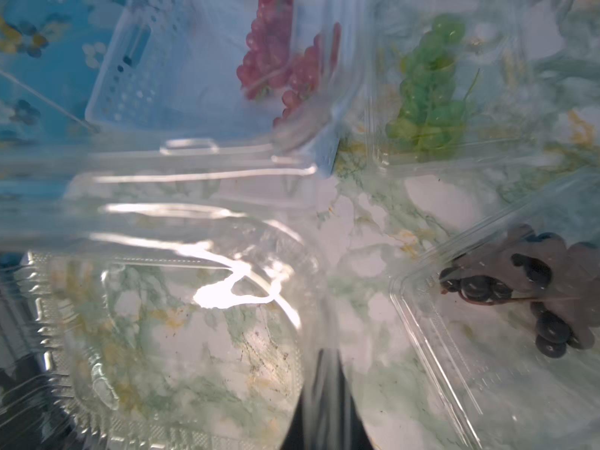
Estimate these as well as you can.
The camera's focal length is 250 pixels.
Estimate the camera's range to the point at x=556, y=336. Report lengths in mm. Approximately 178 mm.
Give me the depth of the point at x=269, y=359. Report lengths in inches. Approximately 11.2 in.
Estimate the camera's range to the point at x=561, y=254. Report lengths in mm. Approximately 158 mm.
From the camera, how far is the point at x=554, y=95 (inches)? Approximately 8.8 in.
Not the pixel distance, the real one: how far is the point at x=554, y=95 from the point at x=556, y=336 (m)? Approximately 0.209 m.
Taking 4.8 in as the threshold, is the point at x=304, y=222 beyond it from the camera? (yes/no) Yes.
